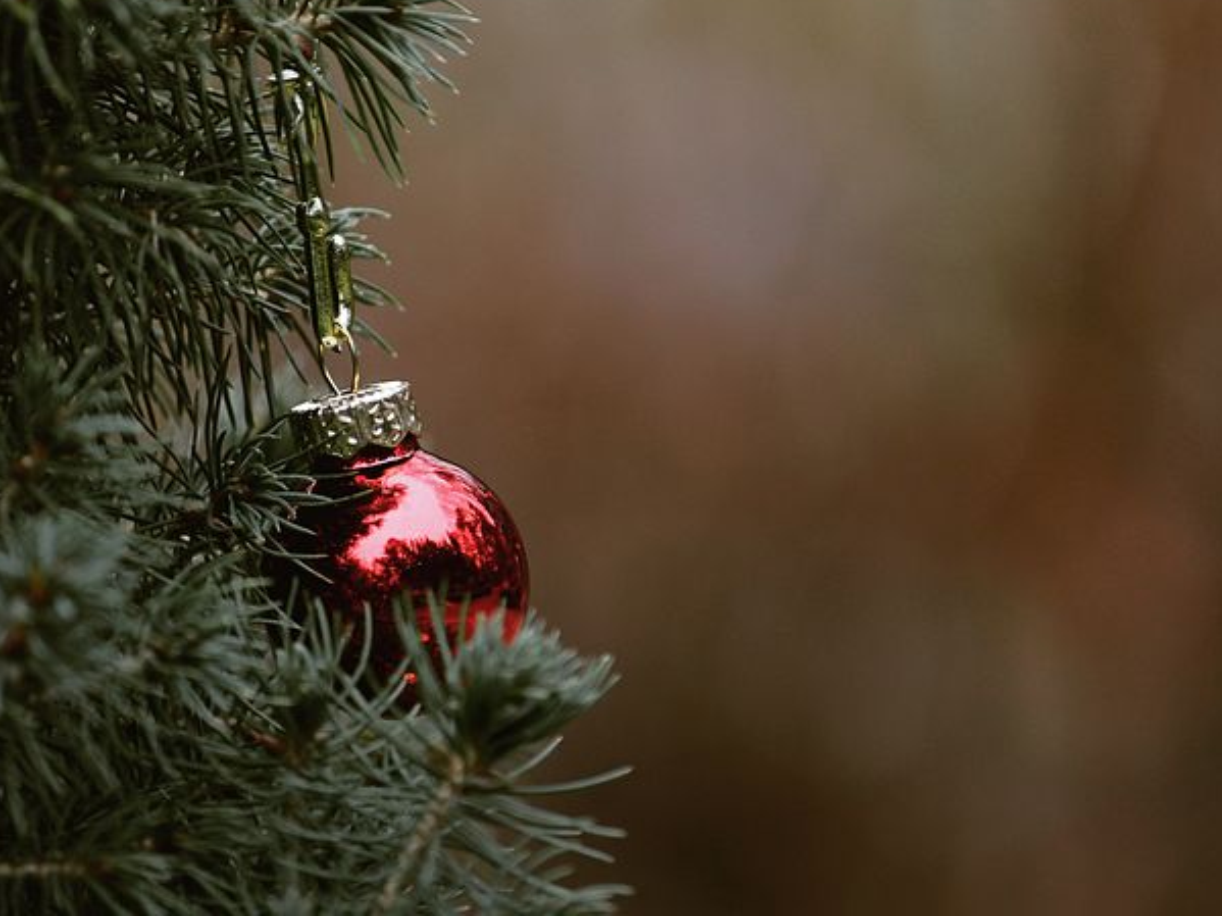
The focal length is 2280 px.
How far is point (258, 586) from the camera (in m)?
0.319
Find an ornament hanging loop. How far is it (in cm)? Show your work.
Location: (319, 233)
Edge pixels: (294, 70), (339, 392)
Size in pixels = √((339 - 294)² + (392 - 70)²) = 325 px
Actual size ≈ 4.7 cm
Depth = focal length × actual size / size in pixels = 2280 × 4.7 / 325 = 33.0 cm
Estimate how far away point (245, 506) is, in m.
0.320
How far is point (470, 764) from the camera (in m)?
0.271
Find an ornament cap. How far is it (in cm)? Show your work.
Location: (358, 419)
Edge pixels: (294, 431), (415, 411)
Size in pixels = √((415 - 294)² + (431 - 411)²) = 123 px
Actual size ≈ 1.8 cm
Depth = focal length × actual size / size in pixels = 2280 × 1.8 / 123 = 33.4 cm
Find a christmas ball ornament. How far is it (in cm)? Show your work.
Location: (402, 525)
Edge pixels: (323, 400), (470, 631)
Size in pixels = √((470 - 323)² + (631 - 400)²) = 274 px
Actual size ≈ 3.9 cm
Depth = focal length × actual size / size in pixels = 2280 × 3.9 / 274 = 32.5 cm
